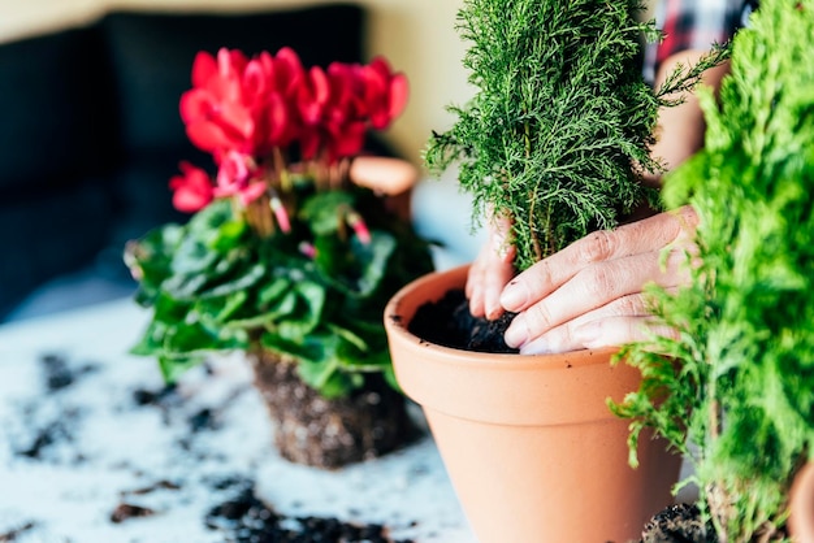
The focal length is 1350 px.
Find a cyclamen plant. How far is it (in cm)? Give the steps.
Position in the image: (278, 222)
Endpoints: (263, 347), (297, 56)
Size in pixels = sqrt((297 - 263)^2 + (347 - 56)^2) = 293 px
True size: about 21.0 cm
Distance = focal length * true size / size in pixels = 1350 * 21.0 / 293 = 96.8 cm
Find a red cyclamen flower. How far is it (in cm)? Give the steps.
Position in the image: (238, 179)
Endpoints: (223, 157), (252, 200)
Size in pixels = sqrt((252 - 223)^2 + (200 - 157)^2) = 52 px
True size: about 3.7 cm
Distance = focal length * true size / size in pixels = 1350 * 3.7 / 52 = 96.1 cm
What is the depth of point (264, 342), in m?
0.931
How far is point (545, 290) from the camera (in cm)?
74.7
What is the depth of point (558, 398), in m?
0.715
